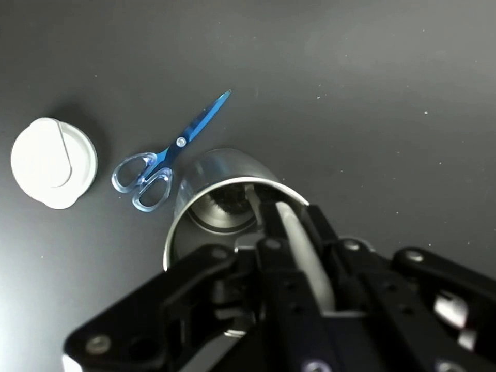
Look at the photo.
- Let me know whether the round white lid exceeds 6 centimeters in width.
- yep
- What's the z-distance of the round white lid from the camera, in cm?
- around 39.6 centimeters
